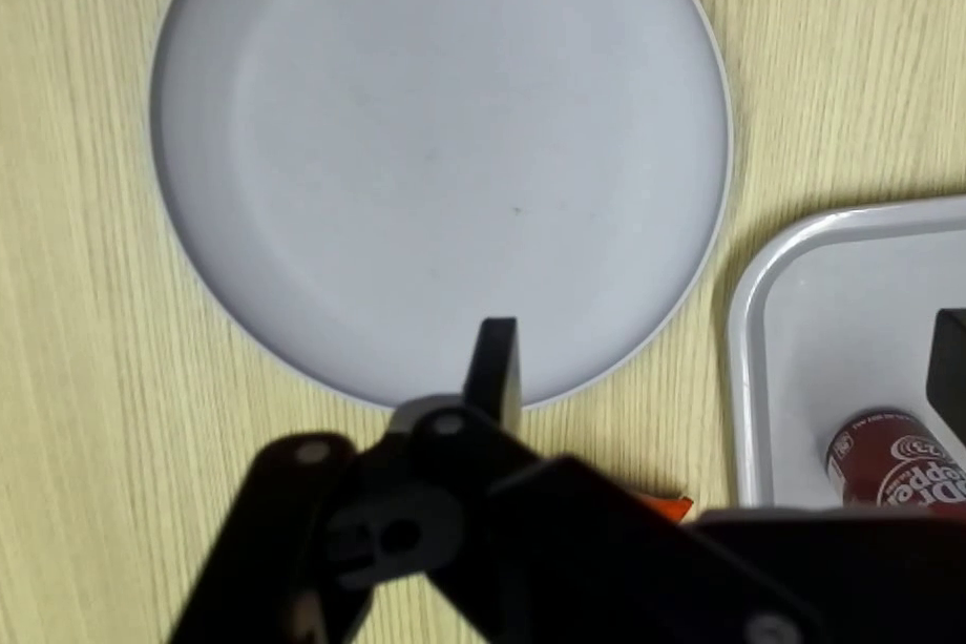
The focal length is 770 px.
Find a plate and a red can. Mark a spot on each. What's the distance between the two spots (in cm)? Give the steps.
Plate: at (441, 127), depth ≈ 35.7 cm
Red can: at (889, 463), depth ≈ 35.0 cm
Difference across the image ≈ 25.8 cm
Depth difference = 35.7 - 35.0 = 0.7 cm
Total distance = sqrt(difference across the image^2 + depth difference^2) = sqrt(25.8^2 + 0.7^2) = 25.8 cm
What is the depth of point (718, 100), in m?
0.34
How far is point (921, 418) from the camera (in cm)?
39.8
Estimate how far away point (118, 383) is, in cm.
39.9
